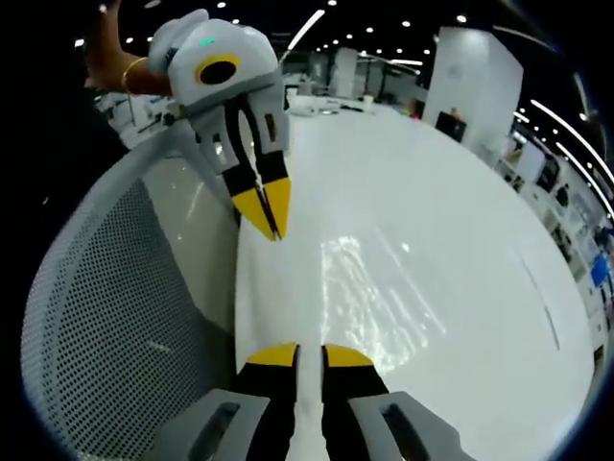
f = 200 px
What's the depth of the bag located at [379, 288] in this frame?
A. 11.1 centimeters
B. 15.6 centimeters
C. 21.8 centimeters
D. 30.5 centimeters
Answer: C. 21.8 centimeters
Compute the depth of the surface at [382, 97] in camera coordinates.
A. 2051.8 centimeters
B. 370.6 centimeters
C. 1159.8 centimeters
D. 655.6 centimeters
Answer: B. 370.6 centimeters
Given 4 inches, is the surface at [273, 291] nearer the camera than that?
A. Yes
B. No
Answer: B. No
